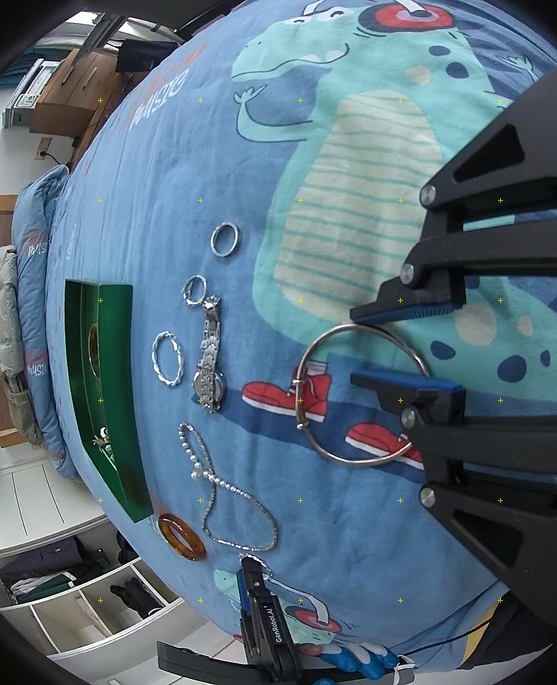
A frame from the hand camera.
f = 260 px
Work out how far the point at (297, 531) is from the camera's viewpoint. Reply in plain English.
That's 0.147 m.
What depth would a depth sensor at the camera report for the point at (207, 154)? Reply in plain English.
Approximately 0.141 m.
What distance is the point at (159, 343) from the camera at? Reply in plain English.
About 0.187 m from the camera.
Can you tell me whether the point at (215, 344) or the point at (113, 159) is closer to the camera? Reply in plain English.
The point at (215, 344) is closer.
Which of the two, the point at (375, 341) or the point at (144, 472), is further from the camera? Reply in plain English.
The point at (144, 472), it's more distant.
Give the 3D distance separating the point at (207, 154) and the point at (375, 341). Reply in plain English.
0.165 m or so.
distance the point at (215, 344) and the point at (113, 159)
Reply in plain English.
That's roughly 0.368 m.
